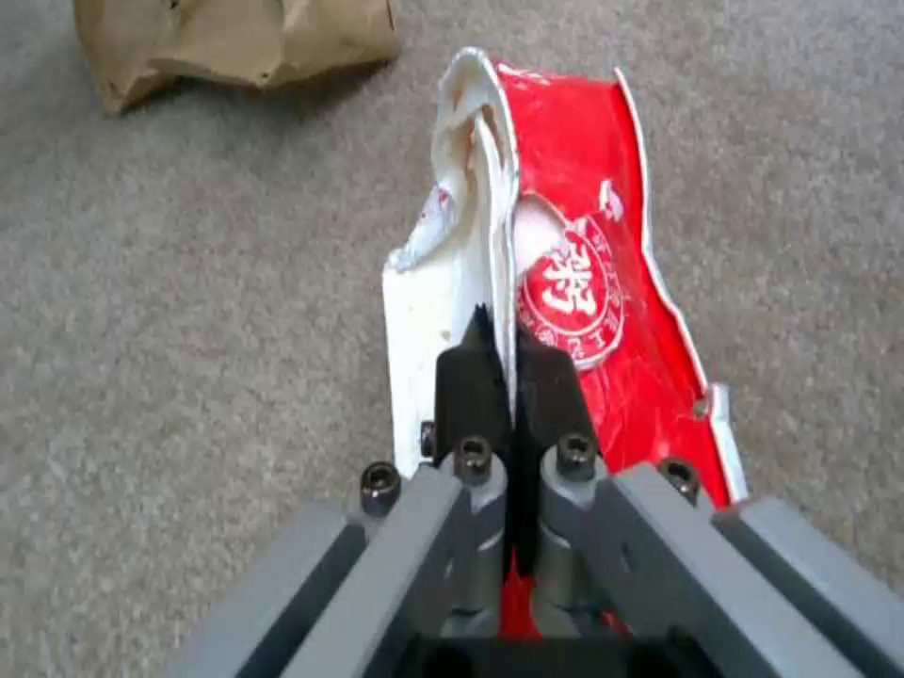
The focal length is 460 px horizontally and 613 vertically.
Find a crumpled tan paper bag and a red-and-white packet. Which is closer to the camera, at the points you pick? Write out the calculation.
Crumpled tan paper bag: at (226, 39), depth ≈ 20.4 cm
Red-and-white packet: at (575, 274), depth ≈ 14.6 cm
Compare the depths: 14.6 < 20.4
Closer: red-and-white packet
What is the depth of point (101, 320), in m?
0.179
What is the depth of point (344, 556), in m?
0.073
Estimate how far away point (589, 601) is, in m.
0.092
